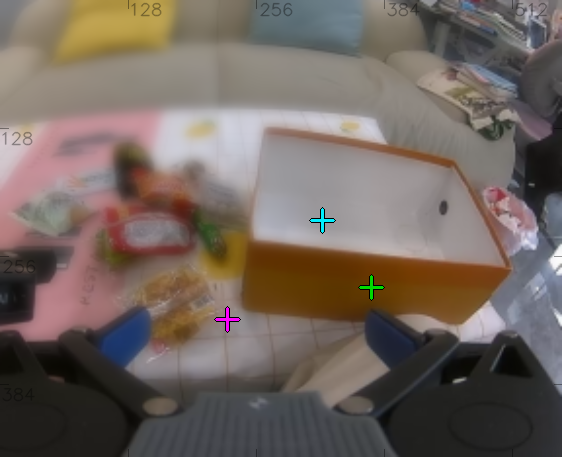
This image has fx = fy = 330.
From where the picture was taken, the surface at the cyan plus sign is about 49.2 cm away.
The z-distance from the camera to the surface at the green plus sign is 32.8 cm.
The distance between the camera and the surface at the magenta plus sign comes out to 35.7 cm.
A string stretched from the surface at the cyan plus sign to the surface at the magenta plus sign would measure 21.3 cm.
